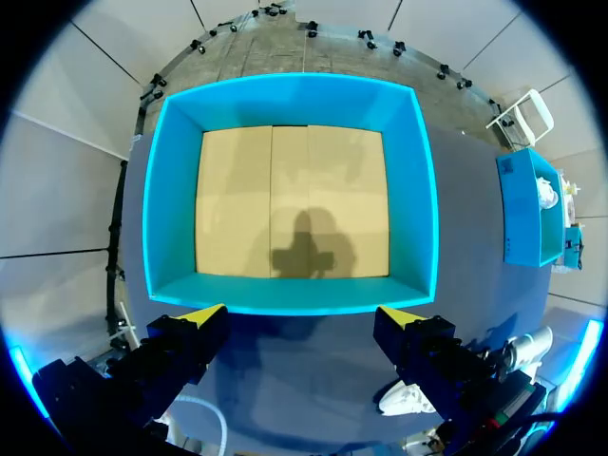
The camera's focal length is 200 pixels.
A string stretched from the spot at pixel (381, 326) to the spot at pixel (318, 74) would measure 28 cm.
A string stretched from the spot at pixel (411, 161) to the spot at pixel (311, 341) would measure 35 cm.
A string stretched from the spot at pixel (223, 272) to the spot at pixel (177, 138) would measure 25 cm.
The distance from the camera to the spot at pixel (381, 326) is 9 cm.
